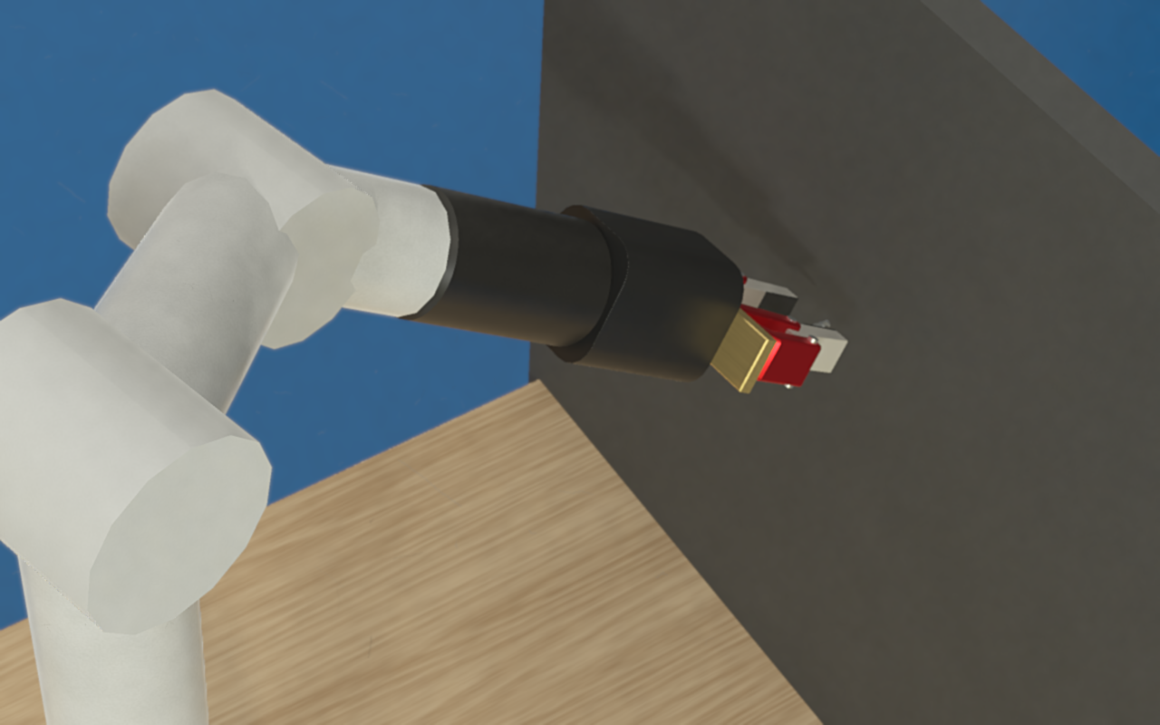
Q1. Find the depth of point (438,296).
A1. 77.4 centimeters

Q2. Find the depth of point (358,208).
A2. 72.8 centimeters

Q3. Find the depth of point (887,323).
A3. 94.0 centimeters

